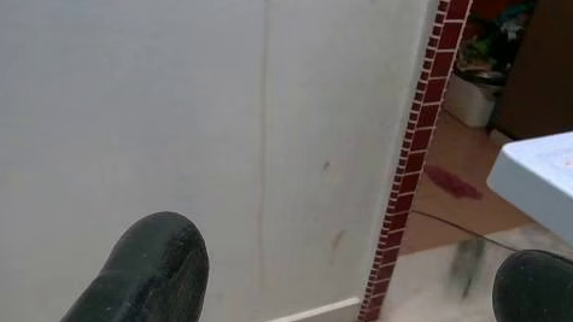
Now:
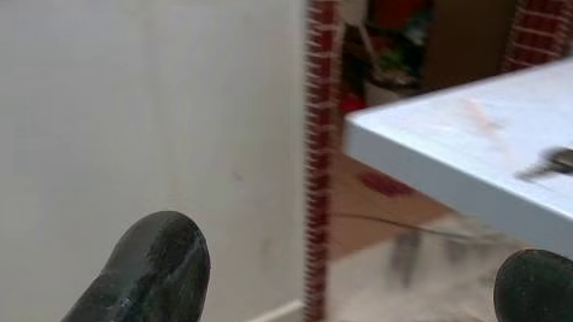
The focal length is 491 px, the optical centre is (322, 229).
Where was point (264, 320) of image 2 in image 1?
[320, 311]
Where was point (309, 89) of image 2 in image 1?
[418, 85]
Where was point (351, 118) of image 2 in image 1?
[502, 147]
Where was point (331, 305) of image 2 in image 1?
[386, 306]
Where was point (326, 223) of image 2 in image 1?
[403, 225]
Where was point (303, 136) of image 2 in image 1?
[400, 133]
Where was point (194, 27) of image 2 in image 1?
[317, 2]
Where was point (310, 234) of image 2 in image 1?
[383, 233]
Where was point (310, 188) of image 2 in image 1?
[394, 187]
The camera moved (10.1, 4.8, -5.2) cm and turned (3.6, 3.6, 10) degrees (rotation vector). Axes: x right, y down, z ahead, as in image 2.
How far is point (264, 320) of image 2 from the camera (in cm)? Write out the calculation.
Match in image 1: (320, 311)
Lens distortion: small
With the camera's turn undone = (320, 311) rotated by (-3.6, -3.6, -10) degrees = (306, 345)
Parallax in x = 306 − 264 = 42 px
Pixels from centre = 306 − 322 = -16 px
Depth = (focal length × move right − pixels from centre × move ahead) ÷ parallax = (491 × 10.1 − (-16) × (-5.2)) ÷ 42 = (4959.1 − 83.2) ÷ 42 = 4875.9 ÷ 42 = 116.1 cm
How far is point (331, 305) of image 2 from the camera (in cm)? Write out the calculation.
Match in image 1: (386, 306)
Lens distortion: small
With the camera's turn undone = (386, 306) rotated by (-3.6, -3.6, -10) degrees = (371, 327)
Parallax in x = 371 − 331 = 40 px
Pixels from centre = 371 − 322 = 49 px
Depth = (focal length × move right − pixels from centre × move ahead) ÷ parallax = (491 × 10.1 − 49 × (-5.2)) ÷ 40 = (4959.1 − (-254.8)) ÷ 40 = 5213.9 ÷ 40 = 130.3 cm
